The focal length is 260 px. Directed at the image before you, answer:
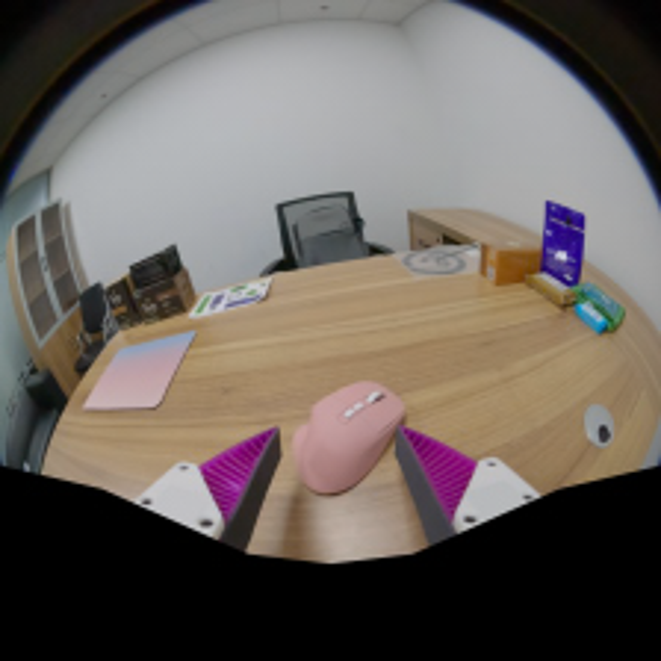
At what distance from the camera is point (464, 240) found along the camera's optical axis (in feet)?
2.566

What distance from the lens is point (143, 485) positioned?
0.190 meters

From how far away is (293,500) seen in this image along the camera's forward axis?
186 millimetres

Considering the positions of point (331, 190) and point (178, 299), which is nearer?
point (178, 299)

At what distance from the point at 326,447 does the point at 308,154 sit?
1.716 metres

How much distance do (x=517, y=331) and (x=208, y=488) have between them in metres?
0.411

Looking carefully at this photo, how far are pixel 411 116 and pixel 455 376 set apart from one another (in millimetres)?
1832

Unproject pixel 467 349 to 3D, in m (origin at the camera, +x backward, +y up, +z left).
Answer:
(-0.308, -0.026, -0.181)

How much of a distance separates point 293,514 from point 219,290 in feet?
1.999

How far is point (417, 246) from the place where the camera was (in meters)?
1.307

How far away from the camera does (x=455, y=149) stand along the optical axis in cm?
131.5

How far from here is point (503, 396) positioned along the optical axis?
23.2cm

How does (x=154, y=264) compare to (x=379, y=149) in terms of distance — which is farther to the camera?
(x=379, y=149)

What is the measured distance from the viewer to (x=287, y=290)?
566 millimetres

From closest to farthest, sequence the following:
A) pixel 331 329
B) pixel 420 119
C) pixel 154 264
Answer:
pixel 331 329 → pixel 154 264 → pixel 420 119

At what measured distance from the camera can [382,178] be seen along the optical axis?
1.491m

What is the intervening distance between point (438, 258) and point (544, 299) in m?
0.295

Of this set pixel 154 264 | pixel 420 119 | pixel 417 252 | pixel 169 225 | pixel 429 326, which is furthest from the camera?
pixel 169 225

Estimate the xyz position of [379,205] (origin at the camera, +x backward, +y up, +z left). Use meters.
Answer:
(-1.590, 0.846, -0.327)

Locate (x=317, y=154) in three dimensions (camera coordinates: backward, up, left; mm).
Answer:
(-1390, 1131, 89)

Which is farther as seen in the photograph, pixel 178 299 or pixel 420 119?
pixel 420 119

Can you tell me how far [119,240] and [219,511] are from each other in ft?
7.817

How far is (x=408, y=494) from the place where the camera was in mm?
175
